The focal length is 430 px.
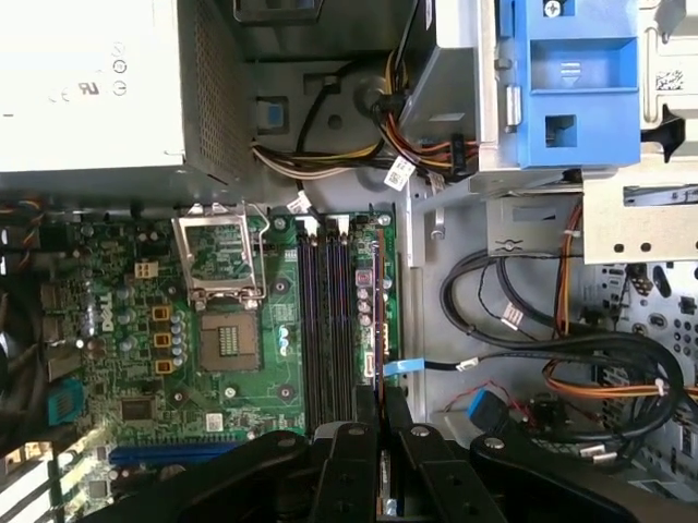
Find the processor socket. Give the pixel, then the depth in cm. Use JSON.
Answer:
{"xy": [230, 339], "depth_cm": 29.7}

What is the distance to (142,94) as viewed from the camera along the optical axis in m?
0.151

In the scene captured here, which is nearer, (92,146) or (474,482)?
(474,482)

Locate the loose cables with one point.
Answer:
(616, 390)

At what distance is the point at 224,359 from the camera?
11.67 inches

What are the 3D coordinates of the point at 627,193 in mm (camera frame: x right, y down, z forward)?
(103, -27, 158)

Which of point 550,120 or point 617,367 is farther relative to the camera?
point 617,367

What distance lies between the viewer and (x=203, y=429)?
30.1cm

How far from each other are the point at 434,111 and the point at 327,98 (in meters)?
0.102

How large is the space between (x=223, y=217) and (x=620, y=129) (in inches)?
8.30

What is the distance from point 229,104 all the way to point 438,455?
0.197 metres

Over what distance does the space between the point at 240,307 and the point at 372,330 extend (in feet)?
0.300

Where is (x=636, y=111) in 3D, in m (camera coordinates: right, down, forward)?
(0.097, -0.052, 0.144)

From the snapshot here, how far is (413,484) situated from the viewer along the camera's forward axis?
0.098 m

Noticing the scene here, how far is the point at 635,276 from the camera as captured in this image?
0.276 m

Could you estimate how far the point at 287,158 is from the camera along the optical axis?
0.284 metres

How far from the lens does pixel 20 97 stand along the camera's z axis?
150 millimetres

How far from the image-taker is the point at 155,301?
0.963 ft

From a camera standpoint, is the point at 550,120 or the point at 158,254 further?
the point at 158,254
